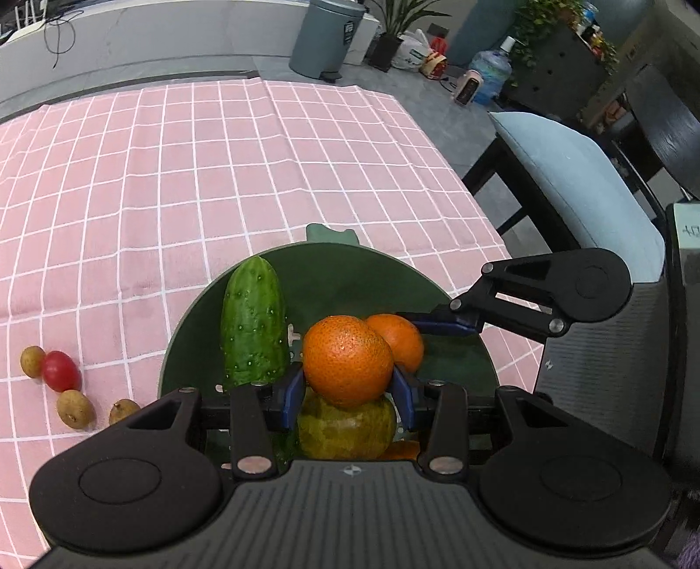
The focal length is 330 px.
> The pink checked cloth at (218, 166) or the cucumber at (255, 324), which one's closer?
the cucumber
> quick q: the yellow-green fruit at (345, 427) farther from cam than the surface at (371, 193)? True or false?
false
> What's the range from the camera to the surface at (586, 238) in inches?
16.1 inches
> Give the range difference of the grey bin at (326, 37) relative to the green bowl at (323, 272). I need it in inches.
33.5 inches
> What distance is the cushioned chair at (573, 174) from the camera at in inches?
16.9 inches
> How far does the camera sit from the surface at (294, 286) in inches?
8.1 inches
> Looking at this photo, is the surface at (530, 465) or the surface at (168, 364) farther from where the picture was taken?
the surface at (168, 364)
